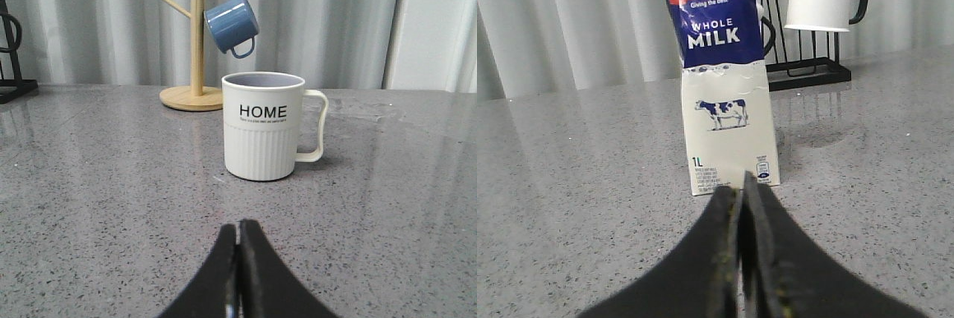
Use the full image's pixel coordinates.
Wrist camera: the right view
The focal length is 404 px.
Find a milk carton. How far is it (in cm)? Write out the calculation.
Pixel: (721, 71)
Opposite edges: (682, 67), (764, 57)
Apparent size = √((764 − 682)² + (67 − 57)²) = 83 px
Actual size ≈ 6.0 cm
Depth = focal length × actual size ÷ apparent size = 404 × 6.0 ÷ 83 = 29.2 cm
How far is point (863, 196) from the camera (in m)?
0.310
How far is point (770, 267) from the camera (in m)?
0.070
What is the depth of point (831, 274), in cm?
6.7
